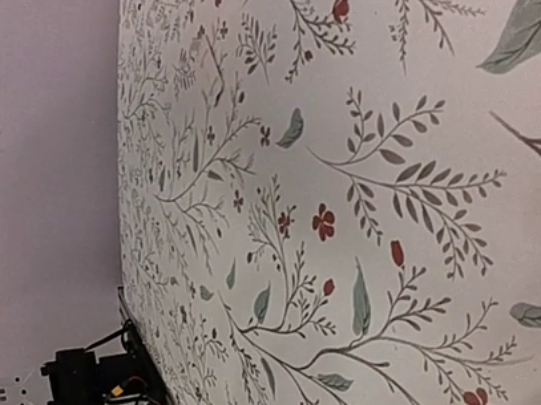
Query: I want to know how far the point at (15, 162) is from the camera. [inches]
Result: 26.0 inches
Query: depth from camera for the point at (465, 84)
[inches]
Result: 5.0 inches
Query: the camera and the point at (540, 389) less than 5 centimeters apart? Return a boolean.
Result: false
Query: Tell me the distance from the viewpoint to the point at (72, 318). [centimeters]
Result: 76.0 centimeters
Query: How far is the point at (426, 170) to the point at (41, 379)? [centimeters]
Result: 55.5 centimeters
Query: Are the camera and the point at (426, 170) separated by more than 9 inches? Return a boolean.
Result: false
